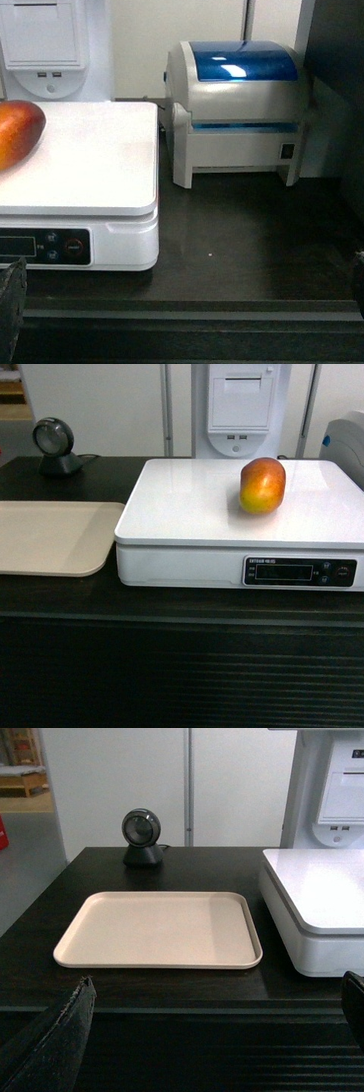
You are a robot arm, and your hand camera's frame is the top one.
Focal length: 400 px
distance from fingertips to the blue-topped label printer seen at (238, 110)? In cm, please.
Estimated at 41.9 centimeters.
